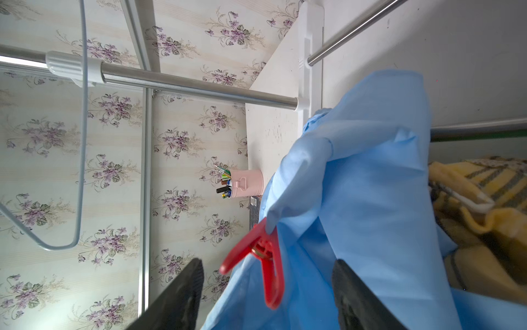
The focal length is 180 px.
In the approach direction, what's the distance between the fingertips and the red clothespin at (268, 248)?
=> 0.9 cm
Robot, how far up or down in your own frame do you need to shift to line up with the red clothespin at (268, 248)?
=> up 0.4 cm
